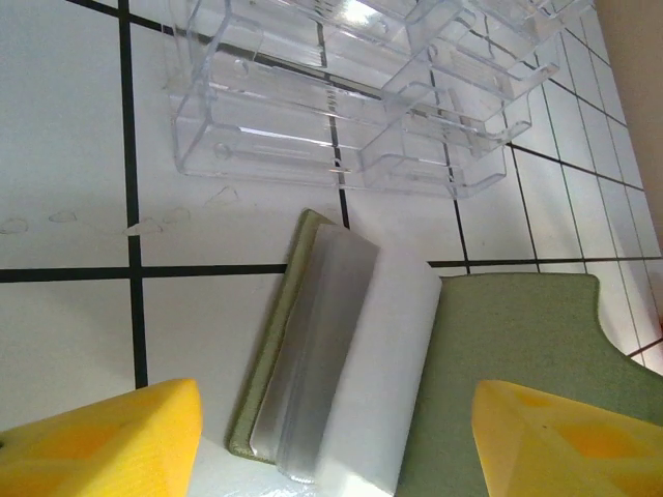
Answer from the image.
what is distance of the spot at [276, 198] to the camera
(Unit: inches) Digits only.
7.2

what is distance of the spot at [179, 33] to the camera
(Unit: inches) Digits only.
6.7

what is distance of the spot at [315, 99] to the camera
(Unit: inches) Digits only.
8.3

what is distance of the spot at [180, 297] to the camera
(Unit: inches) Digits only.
5.8

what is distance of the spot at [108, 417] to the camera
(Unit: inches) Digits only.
2.8

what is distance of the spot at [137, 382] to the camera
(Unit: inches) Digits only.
5.2

